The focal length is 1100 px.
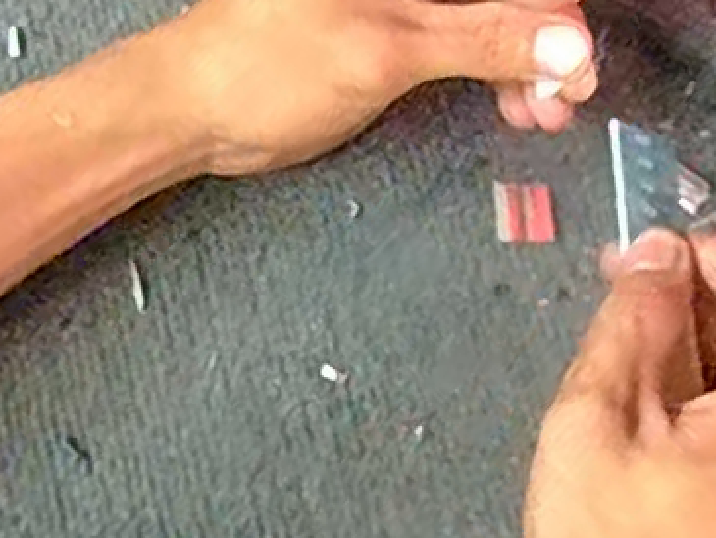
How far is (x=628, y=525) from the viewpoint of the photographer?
26.4 centimetres

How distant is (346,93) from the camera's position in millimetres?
316

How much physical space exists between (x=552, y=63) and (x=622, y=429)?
0.106 metres

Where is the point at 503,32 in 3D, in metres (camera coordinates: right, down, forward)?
(0.041, -0.067, 0.311)

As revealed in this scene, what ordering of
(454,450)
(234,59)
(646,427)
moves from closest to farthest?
(646,427)
(234,59)
(454,450)

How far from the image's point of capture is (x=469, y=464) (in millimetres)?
342

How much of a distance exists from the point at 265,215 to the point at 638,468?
0.155 metres

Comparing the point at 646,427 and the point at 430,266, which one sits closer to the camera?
the point at 646,427

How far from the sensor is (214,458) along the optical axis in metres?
0.346

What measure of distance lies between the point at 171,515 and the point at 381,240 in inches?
4.32

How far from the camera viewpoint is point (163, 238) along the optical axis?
36.5cm

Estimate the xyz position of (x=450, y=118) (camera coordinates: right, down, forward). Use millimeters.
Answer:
(31, -50, 369)

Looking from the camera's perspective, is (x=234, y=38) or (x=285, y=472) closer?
(x=234, y=38)

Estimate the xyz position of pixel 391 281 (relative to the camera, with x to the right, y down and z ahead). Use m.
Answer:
(0.011, 0.004, 0.359)

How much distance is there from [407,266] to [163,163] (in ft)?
0.279

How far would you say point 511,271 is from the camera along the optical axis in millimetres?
357

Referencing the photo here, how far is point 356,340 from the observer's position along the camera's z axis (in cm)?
35.4

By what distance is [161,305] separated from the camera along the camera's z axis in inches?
14.18

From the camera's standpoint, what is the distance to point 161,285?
1.185 feet

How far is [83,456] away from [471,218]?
0.478 ft

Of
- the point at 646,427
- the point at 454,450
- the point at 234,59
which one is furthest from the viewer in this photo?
the point at 454,450

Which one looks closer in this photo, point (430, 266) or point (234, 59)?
point (234, 59)

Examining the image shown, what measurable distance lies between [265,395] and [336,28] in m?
0.118
